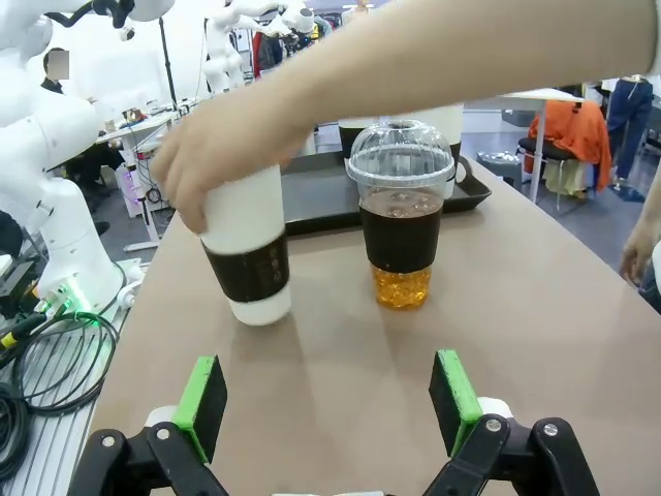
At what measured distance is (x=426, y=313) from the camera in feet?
1.18

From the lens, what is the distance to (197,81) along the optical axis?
2.34 metres

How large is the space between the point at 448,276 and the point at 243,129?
0.925 ft

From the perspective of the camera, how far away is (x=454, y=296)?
376 millimetres

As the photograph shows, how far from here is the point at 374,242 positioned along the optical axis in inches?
12.93

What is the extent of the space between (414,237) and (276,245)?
0.381 ft

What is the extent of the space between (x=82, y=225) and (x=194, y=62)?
2192 mm

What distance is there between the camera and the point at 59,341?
564 mm

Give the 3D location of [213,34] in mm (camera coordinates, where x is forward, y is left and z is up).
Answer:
(2033, 763, 1436)

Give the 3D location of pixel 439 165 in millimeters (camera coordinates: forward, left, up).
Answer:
(282, -85, 72)

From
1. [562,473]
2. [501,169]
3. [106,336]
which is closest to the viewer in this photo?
[562,473]

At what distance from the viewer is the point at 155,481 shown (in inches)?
3.28

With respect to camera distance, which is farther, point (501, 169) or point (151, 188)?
point (151, 188)

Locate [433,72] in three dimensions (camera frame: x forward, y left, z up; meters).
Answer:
(0.183, -0.056, 0.101)

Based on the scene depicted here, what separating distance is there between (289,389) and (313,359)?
1.49 inches

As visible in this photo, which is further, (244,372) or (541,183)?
(541,183)

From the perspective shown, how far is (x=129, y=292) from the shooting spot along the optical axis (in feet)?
2.09

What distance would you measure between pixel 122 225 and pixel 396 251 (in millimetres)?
3024

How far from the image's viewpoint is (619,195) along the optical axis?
8.315ft

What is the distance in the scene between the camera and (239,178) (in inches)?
9.52

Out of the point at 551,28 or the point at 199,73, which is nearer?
the point at 551,28

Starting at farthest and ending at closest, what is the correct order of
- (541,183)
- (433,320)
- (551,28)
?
(541,183) → (433,320) → (551,28)

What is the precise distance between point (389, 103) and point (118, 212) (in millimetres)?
3433
